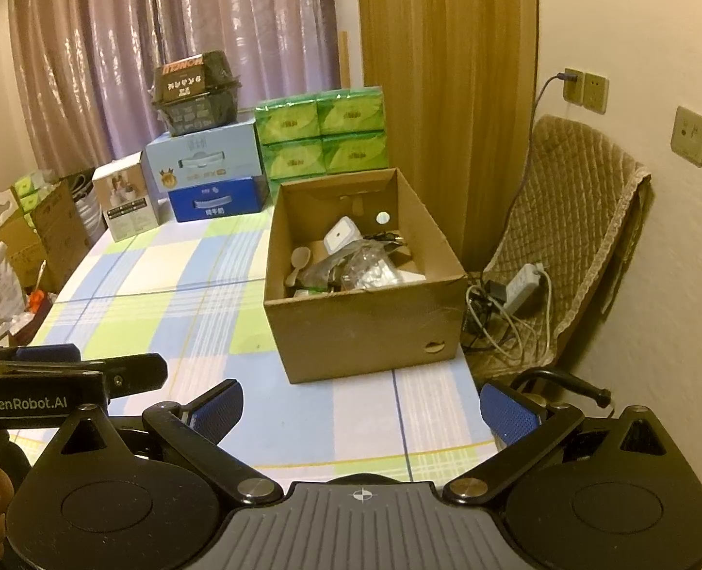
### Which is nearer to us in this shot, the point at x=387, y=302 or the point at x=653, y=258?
point at x=387, y=302

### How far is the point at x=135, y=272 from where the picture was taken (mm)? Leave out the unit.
676

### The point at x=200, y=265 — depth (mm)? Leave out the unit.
672

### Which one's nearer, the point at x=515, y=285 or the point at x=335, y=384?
point at x=335, y=384

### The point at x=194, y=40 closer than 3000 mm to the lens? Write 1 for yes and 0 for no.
1

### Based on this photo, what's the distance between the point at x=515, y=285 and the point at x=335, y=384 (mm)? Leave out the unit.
649

